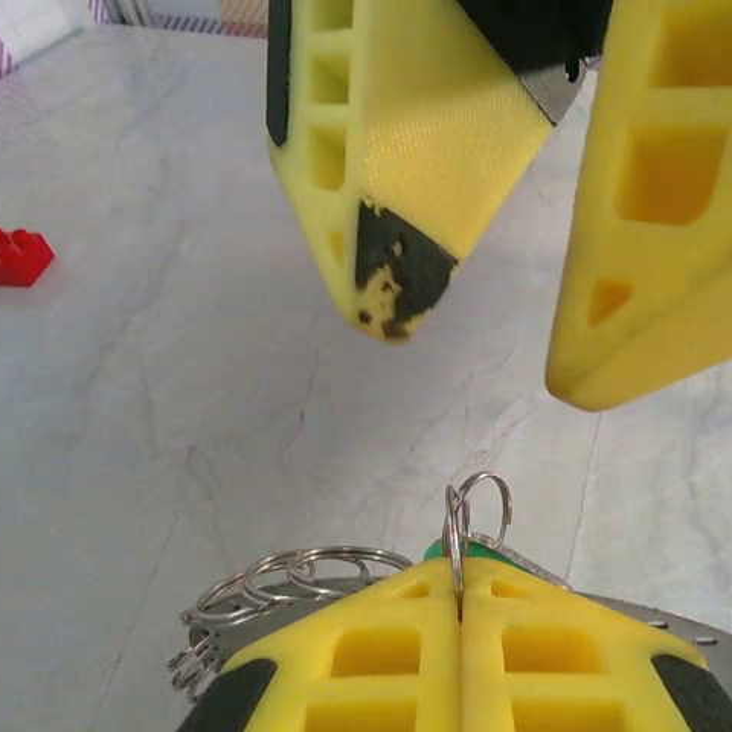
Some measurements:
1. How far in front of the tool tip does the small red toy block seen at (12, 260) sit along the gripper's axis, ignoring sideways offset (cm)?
The small red toy block seen at (12, 260) is 29.0 cm ahead.
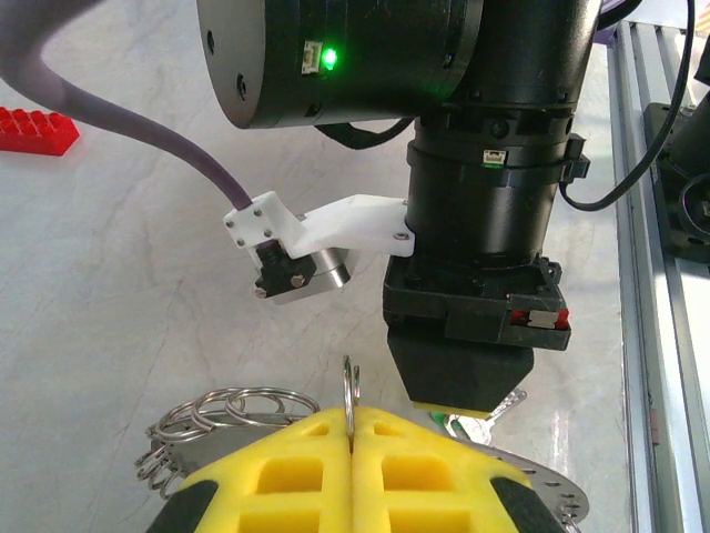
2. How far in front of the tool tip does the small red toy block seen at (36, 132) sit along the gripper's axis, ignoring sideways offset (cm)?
The small red toy block seen at (36, 132) is 30.5 cm ahead.
